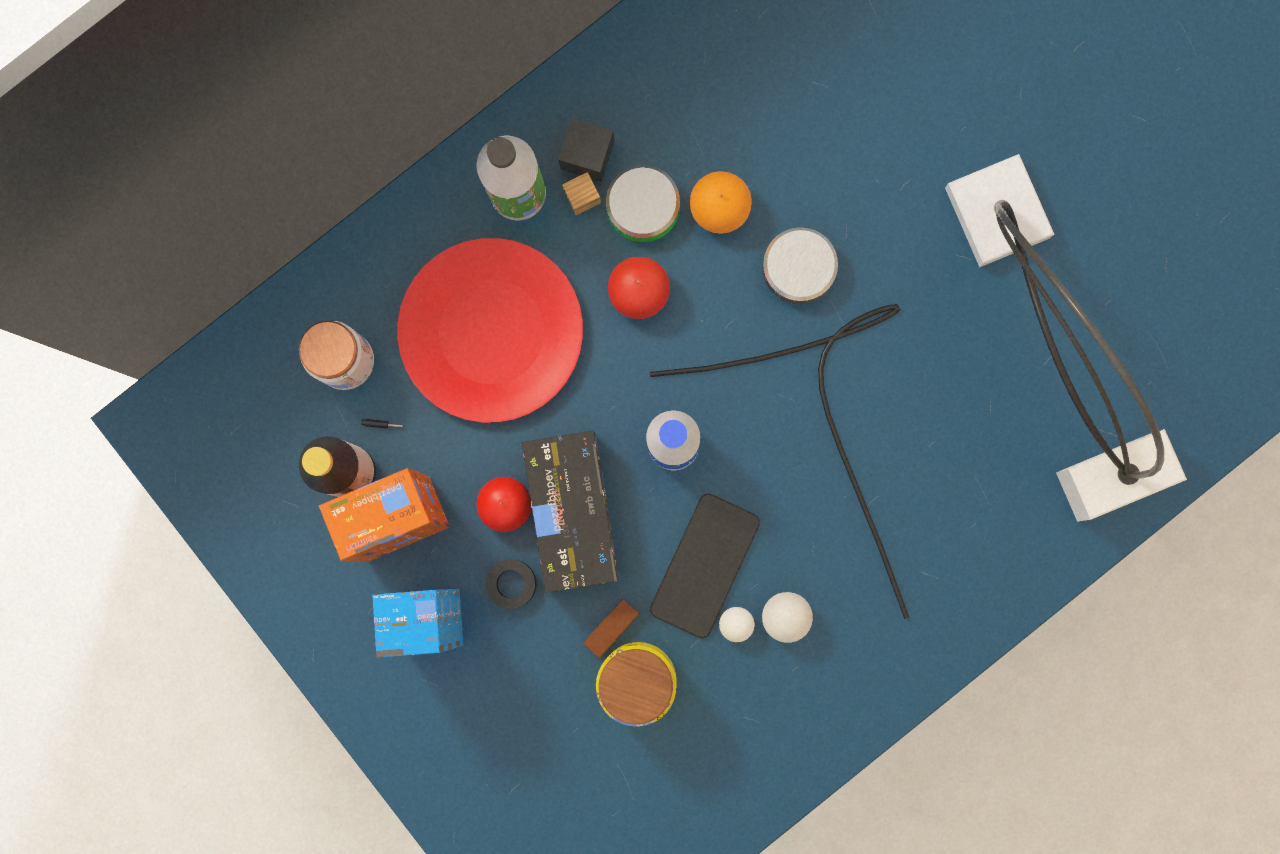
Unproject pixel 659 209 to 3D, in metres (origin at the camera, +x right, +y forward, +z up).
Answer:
(0.022, 2.054, 0.249)

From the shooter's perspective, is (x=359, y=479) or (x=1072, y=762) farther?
(x=1072, y=762)

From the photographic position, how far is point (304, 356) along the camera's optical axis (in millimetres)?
1974

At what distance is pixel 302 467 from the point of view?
1.93m

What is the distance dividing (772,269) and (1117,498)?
461mm

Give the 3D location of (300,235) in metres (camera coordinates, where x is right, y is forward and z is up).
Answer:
(-0.477, 2.518, 0.269)

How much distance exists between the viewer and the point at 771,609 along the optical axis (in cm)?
200.1

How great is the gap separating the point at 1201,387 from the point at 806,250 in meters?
0.48

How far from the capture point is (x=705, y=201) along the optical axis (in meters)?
2.03

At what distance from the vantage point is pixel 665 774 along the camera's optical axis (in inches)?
80.12

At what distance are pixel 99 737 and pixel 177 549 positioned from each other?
310mm

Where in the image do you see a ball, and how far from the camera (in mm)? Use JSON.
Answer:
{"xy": [787, 617], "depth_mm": 1990}

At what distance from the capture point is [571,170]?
208.3cm

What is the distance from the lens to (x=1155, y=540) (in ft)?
9.01

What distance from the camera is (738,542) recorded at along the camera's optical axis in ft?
6.72

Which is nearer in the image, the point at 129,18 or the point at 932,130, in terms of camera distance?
the point at 129,18

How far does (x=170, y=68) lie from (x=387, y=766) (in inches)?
31.83

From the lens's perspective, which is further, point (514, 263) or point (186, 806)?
point (186, 806)
